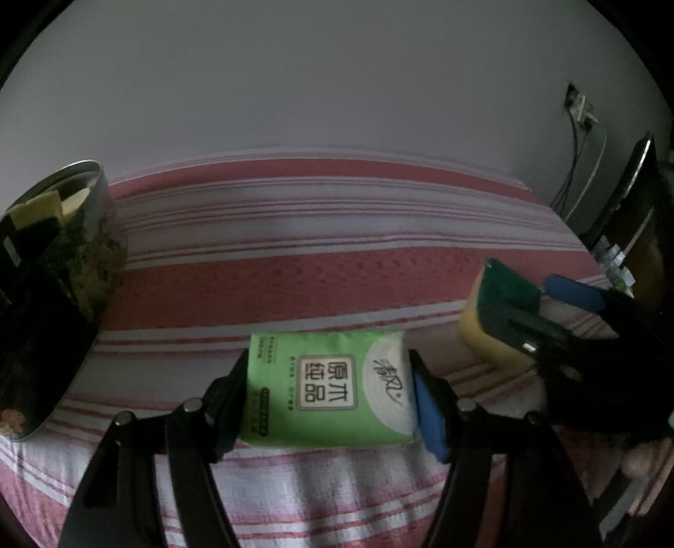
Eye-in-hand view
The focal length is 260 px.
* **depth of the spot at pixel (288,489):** 10.4 centimetres.
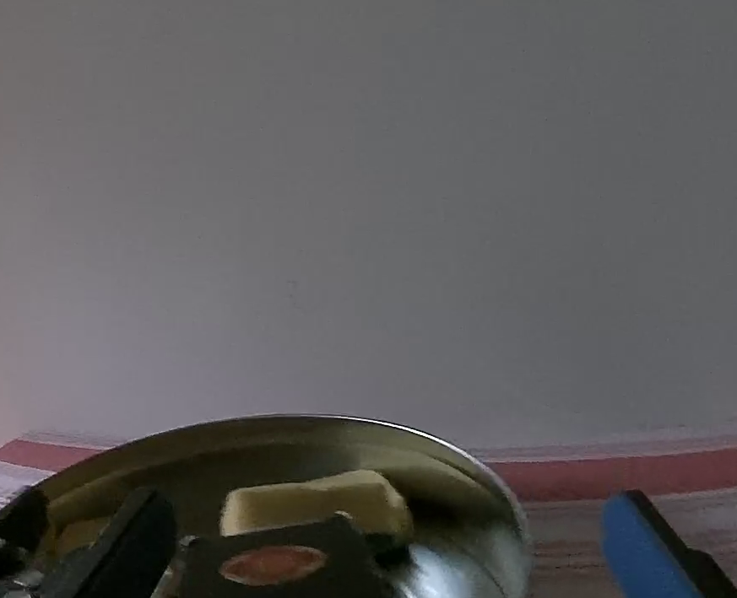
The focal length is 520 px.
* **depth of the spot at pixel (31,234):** 47.0 centimetres.
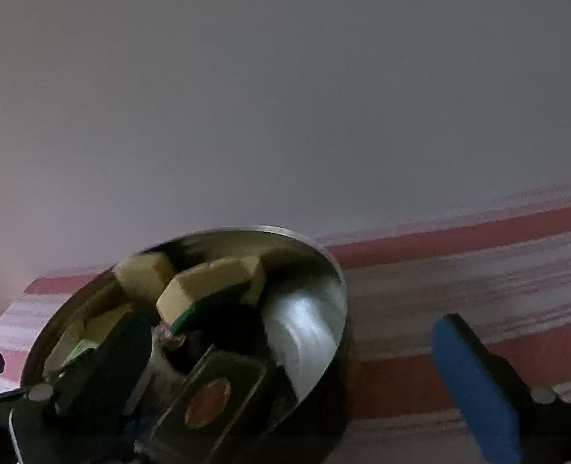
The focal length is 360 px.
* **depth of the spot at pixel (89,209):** 49.1 centimetres.
